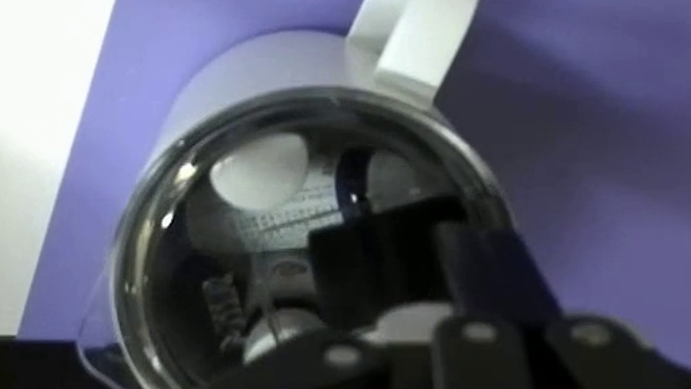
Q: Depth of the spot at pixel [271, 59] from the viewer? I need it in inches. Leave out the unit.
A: 9.3
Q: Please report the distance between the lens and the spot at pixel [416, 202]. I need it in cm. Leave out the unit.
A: 20.8
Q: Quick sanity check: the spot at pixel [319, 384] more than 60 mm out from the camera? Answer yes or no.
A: Yes
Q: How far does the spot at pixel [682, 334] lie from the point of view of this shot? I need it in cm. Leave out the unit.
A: 32.4
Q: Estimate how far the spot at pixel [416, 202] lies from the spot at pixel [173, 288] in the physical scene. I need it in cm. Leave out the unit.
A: 5.5
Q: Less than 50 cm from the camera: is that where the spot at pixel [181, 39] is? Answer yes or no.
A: Yes
